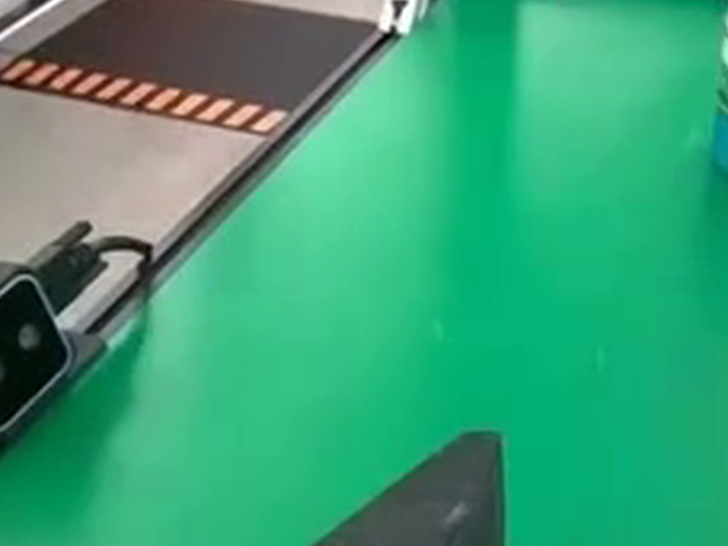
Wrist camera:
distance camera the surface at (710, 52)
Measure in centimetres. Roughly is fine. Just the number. 57
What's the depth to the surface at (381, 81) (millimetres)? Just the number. 574
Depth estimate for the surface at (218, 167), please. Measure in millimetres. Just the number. 2133
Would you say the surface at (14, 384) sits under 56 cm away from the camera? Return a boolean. true
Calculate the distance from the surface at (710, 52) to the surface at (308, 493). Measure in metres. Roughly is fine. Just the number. 0.36
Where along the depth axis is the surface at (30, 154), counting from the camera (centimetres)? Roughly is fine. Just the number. 226
